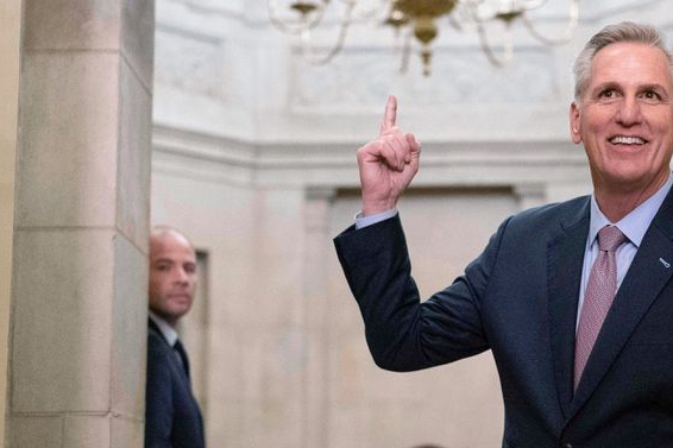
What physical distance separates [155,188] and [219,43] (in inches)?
43.9

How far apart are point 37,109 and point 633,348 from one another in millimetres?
2138

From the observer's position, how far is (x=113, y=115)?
13.1ft

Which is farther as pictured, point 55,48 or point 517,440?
point 55,48

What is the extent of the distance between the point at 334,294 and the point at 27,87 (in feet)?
17.3

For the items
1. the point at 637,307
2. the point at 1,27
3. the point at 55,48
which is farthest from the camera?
the point at 55,48

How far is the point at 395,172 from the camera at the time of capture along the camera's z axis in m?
2.50

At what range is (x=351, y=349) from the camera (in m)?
9.15

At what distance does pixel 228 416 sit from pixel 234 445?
6.7 inches

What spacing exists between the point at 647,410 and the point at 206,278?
6.76 meters

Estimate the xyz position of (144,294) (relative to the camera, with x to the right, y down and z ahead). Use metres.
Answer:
(-0.53, 0.20, 4.29)

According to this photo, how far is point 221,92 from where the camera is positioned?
917 centimetres

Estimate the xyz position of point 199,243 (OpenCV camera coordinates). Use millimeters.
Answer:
(-795, 111, 8909)

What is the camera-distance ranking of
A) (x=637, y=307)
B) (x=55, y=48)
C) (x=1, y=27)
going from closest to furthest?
(x=637, y=307)
(x=1, y=27)
(x=55, y=48)

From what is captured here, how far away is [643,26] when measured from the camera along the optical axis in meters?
2.50

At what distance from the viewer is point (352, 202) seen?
30.6ft

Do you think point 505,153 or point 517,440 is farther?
point 505,153

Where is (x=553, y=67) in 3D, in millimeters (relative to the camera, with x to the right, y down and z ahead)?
(1336, -968, 9245)

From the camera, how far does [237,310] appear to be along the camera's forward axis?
8.98 meters

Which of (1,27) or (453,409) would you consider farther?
(453,409)

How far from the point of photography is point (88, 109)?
400 cm

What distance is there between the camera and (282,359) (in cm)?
899

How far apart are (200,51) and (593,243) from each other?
6.79 metres
